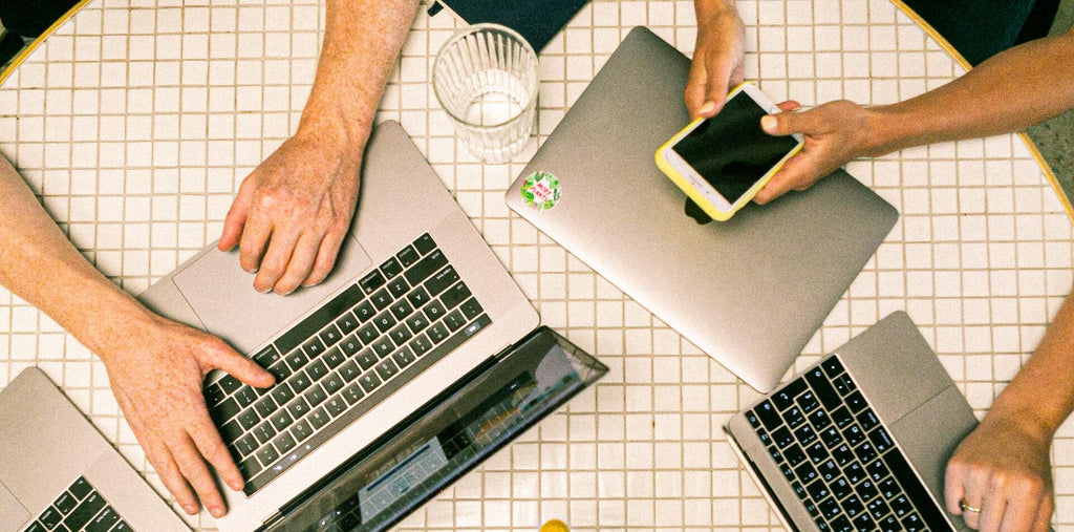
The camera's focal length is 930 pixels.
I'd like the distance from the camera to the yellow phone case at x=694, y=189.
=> It's 79.2 cm away.
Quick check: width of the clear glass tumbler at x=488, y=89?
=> That'd be about 9.5 cm.
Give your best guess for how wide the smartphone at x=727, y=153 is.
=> 8.1 cm, roughly.
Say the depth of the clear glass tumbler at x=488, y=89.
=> Its depth is about 87.4 cm.
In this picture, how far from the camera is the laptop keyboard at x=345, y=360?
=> Depth: 83.5 cm.
